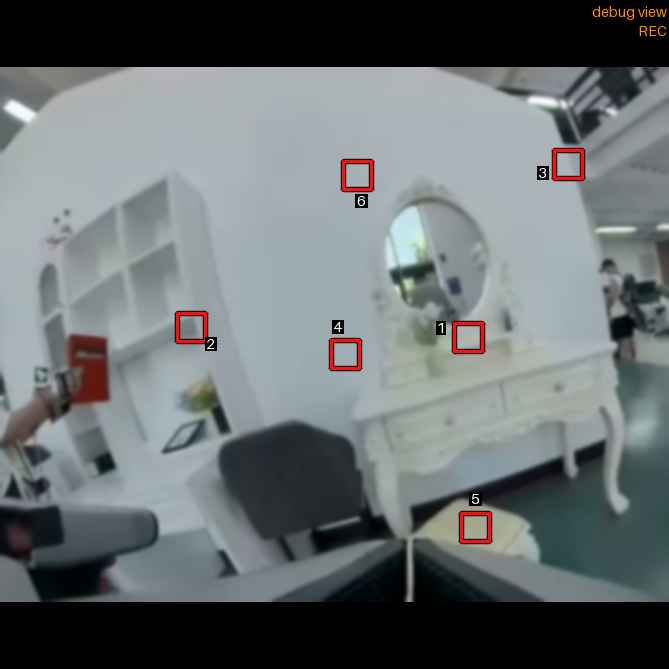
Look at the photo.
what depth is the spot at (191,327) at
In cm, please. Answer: 125.3 cm
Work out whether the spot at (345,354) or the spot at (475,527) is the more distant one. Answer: the spot at (345,354)
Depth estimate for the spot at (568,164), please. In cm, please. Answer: 113.1 cm
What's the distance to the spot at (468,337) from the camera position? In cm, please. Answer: 113.1 cm
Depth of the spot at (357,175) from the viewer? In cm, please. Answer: 124.7 cm
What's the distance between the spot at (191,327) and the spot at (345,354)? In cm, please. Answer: 67.3 cm
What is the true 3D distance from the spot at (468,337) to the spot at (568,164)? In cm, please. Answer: 114.4 cm
